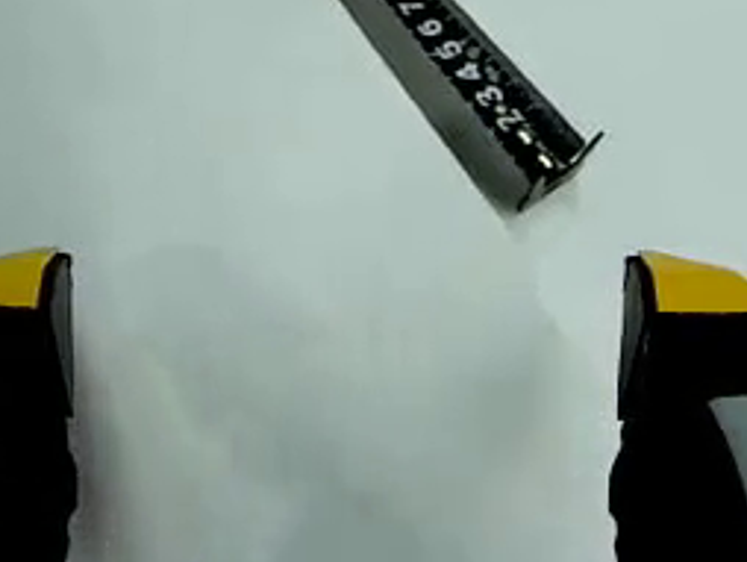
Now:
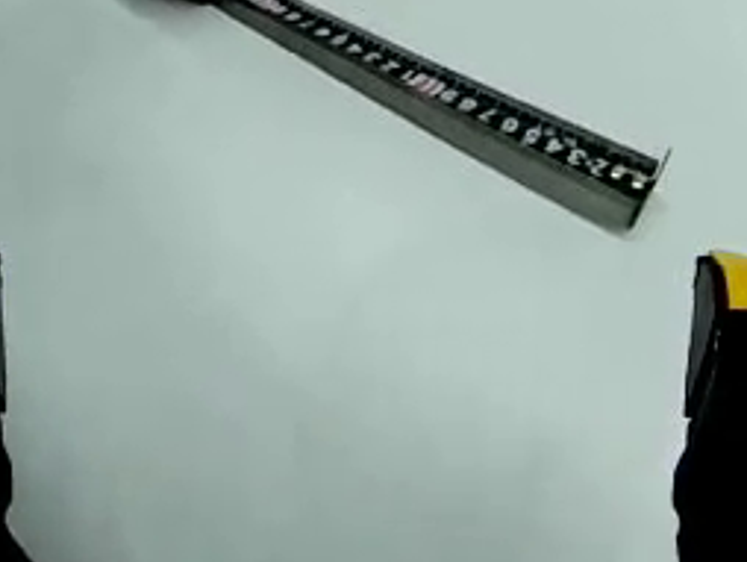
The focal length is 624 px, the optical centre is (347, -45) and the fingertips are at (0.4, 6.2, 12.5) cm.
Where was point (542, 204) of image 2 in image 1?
[436, 144]
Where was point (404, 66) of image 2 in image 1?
out of view
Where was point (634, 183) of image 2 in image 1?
[542, 158]
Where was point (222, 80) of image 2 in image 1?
out of view
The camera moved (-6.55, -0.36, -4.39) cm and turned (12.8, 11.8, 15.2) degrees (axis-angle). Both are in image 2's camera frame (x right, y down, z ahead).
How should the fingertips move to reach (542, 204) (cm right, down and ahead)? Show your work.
Same point in image 1: (436, 144)
Lens distortion: too large to triangulate
Depth by eye ~ 21.0 cm
Right of the camera ~ 7.2 cm
Down from the camera ~ 9.2 cm
Offset = (right, down, depth) - fingertips = (7.2, 9.2, 21.0) - (0.4, 6.2, 12.5) = (6.8, 3.0, 8.5) cm
Between the fingers? no
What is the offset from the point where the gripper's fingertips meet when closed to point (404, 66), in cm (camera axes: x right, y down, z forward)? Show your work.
Same point in image 1: out of view, so can't triangulate
Depth by eye ~ 26.6 cm
Right of the camera = (x - centre x) * depth / focal length = (404 - 347) * 26.6 / 624 = 2.4 cm
Down from the camera = (y - centre y) * depth / focal length = (66 - (-45)) * 26.6 / 624 = 4.7 cm
Offset = (right, down, depth) - fingertips = (2.4, 4.7, 26.6) - (0.4, 6.2, 12.5) = (2.0, -1.5, 14.1) cm
Between the fingers? no
